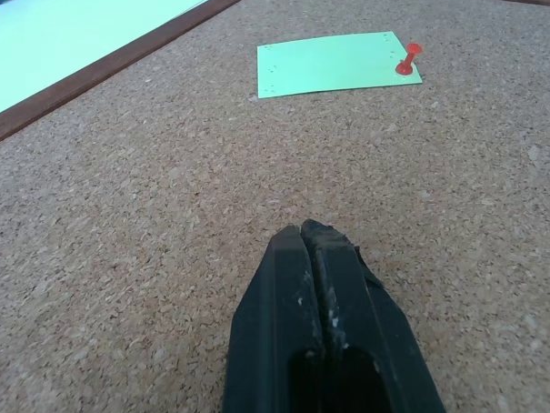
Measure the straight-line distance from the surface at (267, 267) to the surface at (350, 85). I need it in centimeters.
About 11.5 centimeters.

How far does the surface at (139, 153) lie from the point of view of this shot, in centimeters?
I'd say 14.1 centimeters.

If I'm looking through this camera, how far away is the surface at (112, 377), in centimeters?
Close to 8.6 centimeters.

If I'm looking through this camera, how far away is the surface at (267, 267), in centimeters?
Depth: 7.9 centimeters.

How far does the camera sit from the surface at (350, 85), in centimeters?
That's 16.3 centimeters.

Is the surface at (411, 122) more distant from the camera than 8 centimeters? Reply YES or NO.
YES

